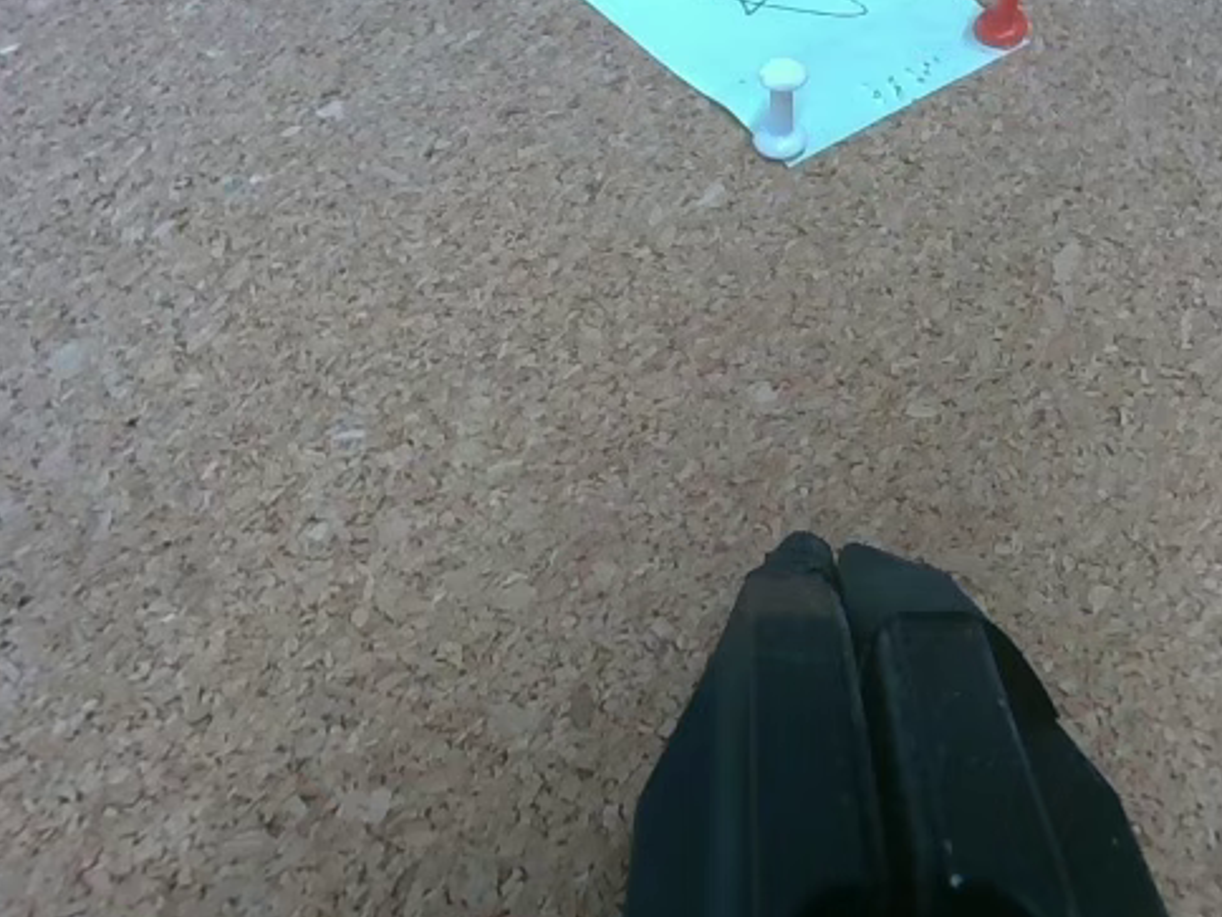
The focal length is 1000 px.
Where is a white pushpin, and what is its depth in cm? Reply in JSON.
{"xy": [781, 137], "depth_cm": 14.7}
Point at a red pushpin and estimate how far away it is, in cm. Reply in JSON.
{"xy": [998, 29], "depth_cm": 16.2}
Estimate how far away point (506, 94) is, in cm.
15.5
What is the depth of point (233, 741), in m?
0.10
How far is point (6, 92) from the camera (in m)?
0.16
